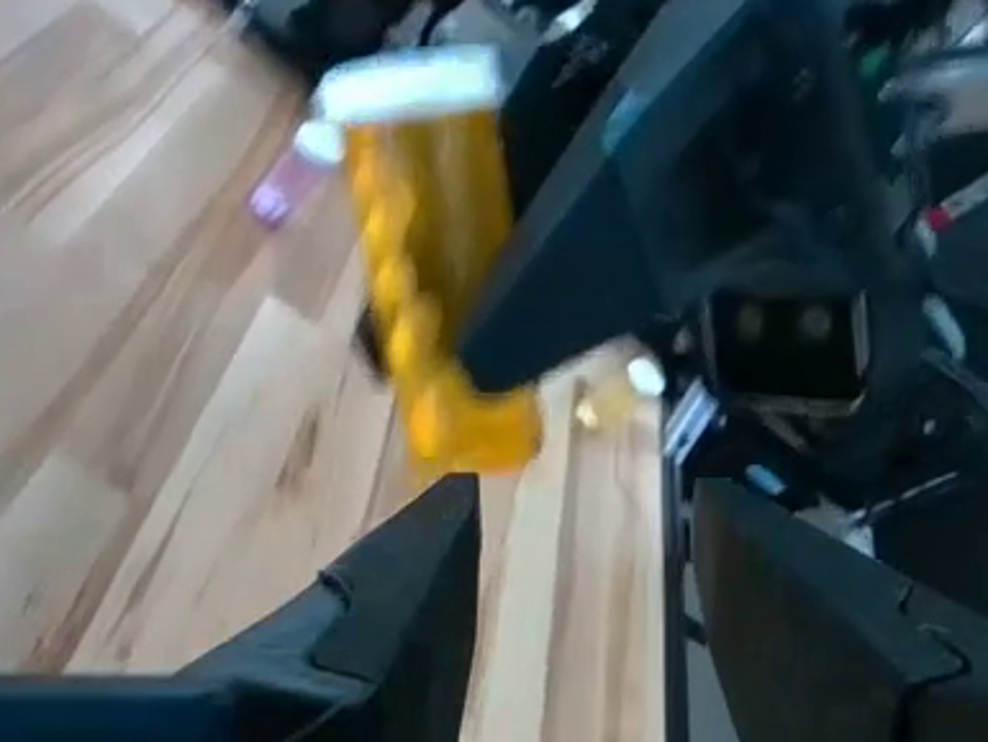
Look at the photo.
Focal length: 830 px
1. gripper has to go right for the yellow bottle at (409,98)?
no
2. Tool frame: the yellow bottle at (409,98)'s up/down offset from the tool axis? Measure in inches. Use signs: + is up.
2.0
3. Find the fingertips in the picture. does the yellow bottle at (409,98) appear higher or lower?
higher
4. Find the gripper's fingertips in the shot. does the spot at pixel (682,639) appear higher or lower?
lower
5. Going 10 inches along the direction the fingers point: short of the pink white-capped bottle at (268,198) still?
yes
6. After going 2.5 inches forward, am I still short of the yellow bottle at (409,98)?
no
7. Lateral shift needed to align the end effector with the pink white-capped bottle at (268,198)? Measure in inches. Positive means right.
-6.2
